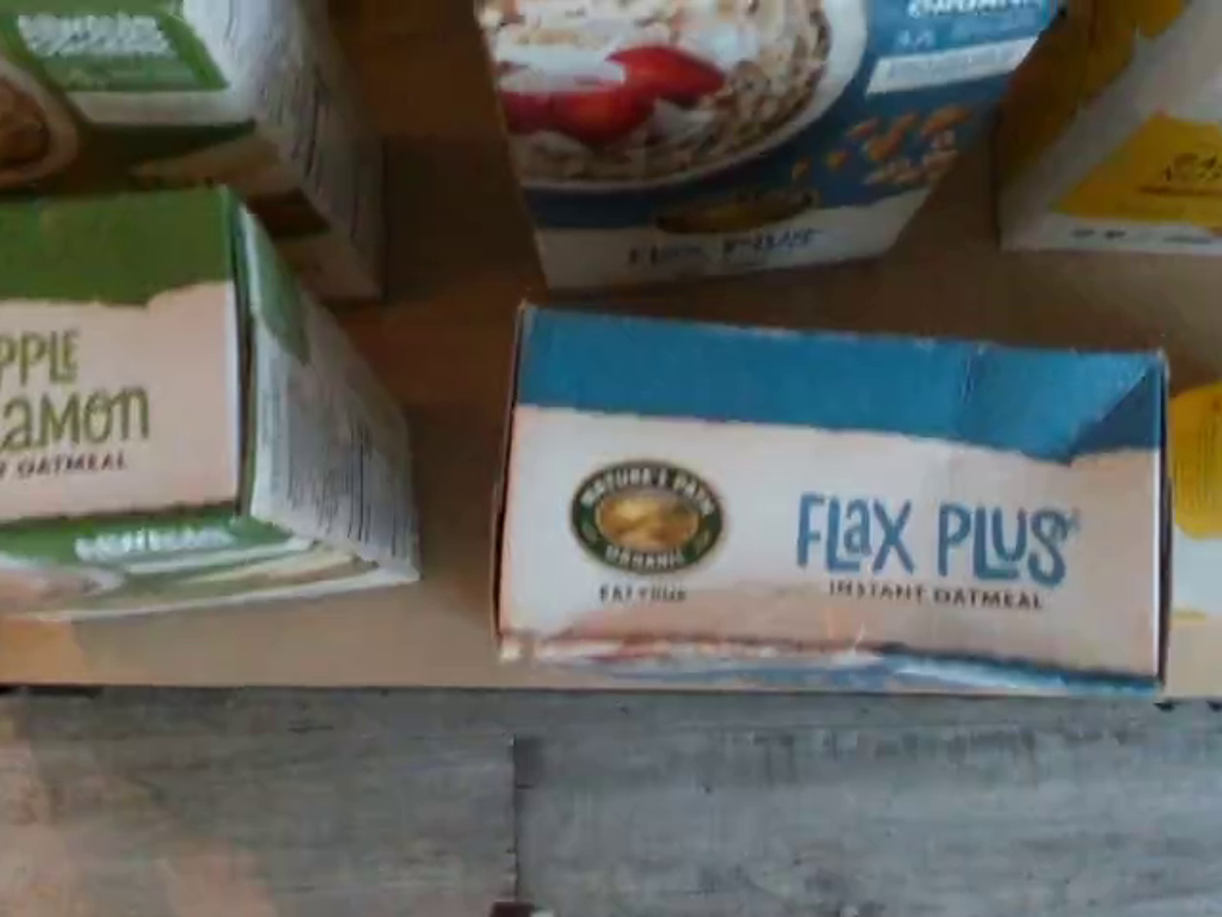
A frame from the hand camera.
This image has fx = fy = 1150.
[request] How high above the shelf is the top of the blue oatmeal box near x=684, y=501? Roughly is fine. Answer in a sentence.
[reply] The top of the blue oatmeal box near x=684, y=501 is 20cm above the shelf.
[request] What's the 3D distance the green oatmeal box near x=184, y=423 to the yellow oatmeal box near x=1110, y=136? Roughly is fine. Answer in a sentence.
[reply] The distance separating the green oatmeal box near x=184, y=423 and the yellow oatmeal box near x=1110, y=136 is roughly 27cm.
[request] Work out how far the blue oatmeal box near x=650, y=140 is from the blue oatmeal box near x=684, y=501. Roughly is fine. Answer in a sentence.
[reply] The blue oatmeal box near x=650, y=140 and the blue oatmeal box near x=684, y=501 sit about 11cm from each other.
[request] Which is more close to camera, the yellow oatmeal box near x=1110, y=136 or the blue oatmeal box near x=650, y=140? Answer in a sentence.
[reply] Between the blue oatmeal box near x=650, y=140 and the yellow oatmeal box near x=1110, y=136, the nearer to the camera turns out to be the blue oatmeal box.
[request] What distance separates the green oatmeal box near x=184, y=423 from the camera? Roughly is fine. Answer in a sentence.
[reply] The green oatmeal box near x=184, y=423 lies at roughly 21cm from the camera.
